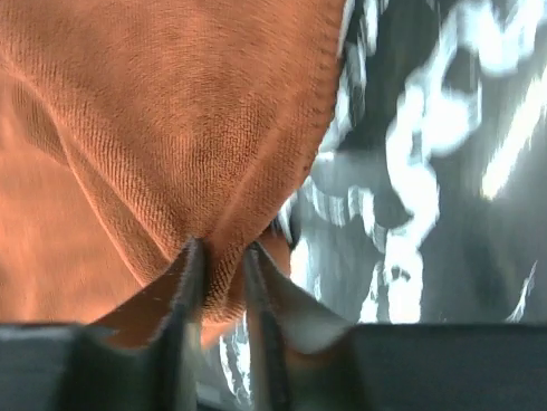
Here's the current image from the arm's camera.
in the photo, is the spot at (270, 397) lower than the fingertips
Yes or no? Yes.
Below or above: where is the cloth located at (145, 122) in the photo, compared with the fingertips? Above.
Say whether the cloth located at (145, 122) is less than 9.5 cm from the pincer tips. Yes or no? Yes.
